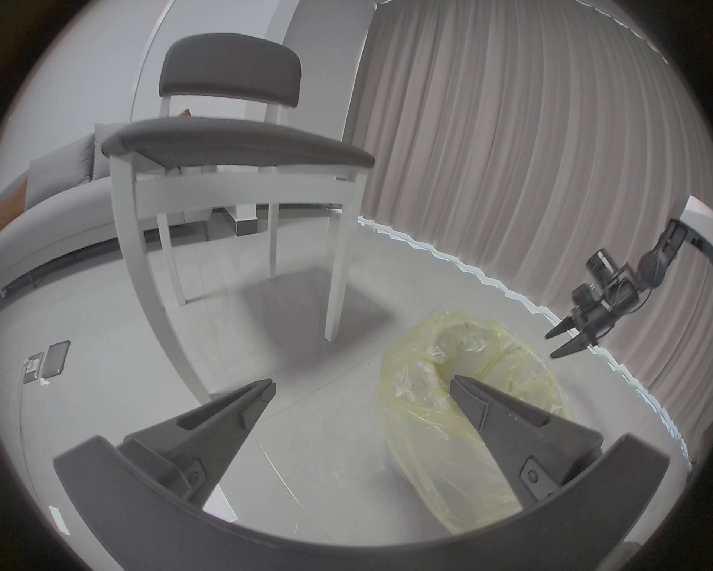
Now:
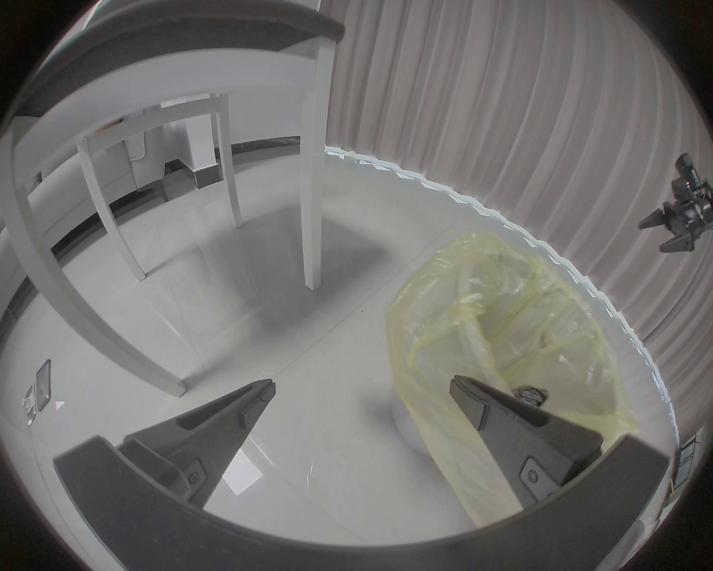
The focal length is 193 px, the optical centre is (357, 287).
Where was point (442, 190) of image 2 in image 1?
[449, 260]
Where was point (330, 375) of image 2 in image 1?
[337, 409]
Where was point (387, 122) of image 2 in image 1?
[404, 198]
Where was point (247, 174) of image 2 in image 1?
[281, 230]
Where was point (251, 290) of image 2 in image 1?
[279, 334]
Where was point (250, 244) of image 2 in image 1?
[281, 295]
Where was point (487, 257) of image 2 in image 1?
[455, 325]
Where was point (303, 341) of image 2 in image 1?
[318, 380]
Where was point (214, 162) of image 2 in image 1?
[254, 216]
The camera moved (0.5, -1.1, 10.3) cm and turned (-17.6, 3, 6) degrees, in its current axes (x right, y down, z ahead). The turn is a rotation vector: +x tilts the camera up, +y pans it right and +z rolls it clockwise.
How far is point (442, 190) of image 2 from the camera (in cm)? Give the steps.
Match in image 1: (449, 260)
Lens distortion: too large to triangulate
Estimated depth ≈ 117.2 cm
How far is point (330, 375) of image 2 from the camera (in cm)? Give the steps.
Match in image 1: (337, 409)
Lens distortion: too large to triangulate
Estimated depth ≈ 30.2 cm
